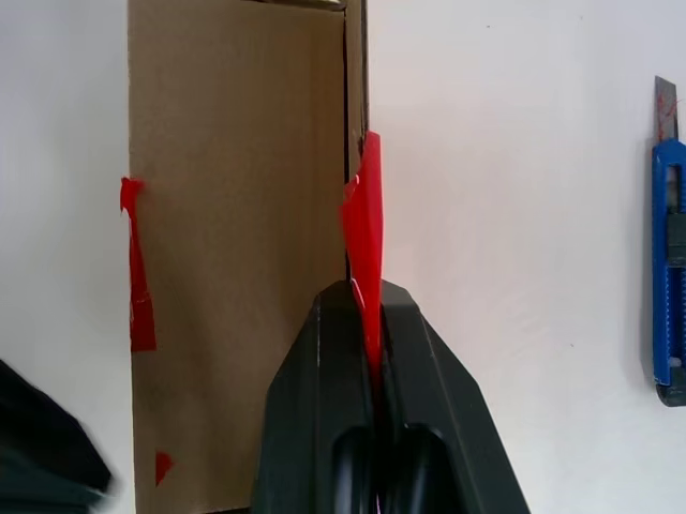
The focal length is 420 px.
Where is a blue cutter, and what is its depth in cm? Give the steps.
Pixel: (669, 269)
Opposite edges: (668, 81), (668, 406)
Size in the image = 406 - 81 = 325 px
Physical size ≈ 15.4 cm
Depth = focal length · physical size / size in the image = 420 · 15.4 / 325 = 19.9 cm
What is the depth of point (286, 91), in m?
0.112
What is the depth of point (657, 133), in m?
0.198
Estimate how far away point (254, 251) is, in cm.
10.8
